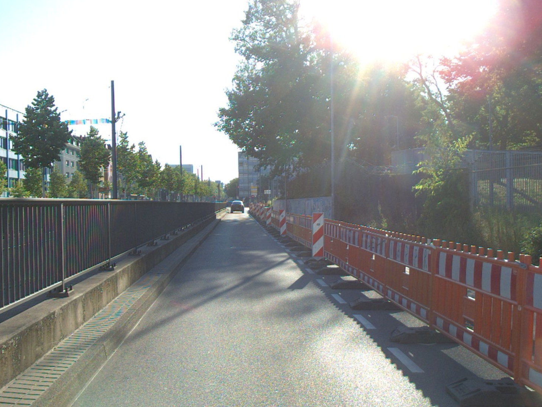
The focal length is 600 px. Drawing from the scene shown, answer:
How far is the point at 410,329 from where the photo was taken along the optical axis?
705 cm

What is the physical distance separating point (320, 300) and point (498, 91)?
1249 inches

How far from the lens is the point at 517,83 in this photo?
37.4m

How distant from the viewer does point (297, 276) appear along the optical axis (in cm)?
1301

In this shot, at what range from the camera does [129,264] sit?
32.6 feet

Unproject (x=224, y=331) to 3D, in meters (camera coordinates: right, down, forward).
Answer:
(-0.57, 1.49, 7.39)

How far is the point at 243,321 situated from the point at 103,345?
7.92ft

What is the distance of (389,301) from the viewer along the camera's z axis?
9.14m

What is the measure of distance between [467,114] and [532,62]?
5.32 meters

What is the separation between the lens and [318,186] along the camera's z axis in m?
47.6

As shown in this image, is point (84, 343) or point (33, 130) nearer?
point (84, 343)

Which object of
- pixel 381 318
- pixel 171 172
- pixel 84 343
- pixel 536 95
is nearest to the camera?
pixel 84 343

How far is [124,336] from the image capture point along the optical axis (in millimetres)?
6684

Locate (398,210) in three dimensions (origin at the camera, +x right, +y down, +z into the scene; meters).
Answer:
(5.04, 0.27, 24.01)

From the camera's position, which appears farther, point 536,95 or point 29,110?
point 536,95

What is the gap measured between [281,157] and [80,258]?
154 feet

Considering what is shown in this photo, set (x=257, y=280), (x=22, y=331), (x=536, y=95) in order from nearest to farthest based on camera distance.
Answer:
(x=22, y=331) → (x=257, y=280) → (x=536, y=95)

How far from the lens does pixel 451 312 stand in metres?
6.67

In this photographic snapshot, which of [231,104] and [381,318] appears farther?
[231,104]

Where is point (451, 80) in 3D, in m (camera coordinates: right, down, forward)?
(11.39, -7.35, 38.43)

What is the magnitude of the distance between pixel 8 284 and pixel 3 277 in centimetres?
7

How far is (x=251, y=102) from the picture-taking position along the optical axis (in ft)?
206

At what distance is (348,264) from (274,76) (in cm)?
4063
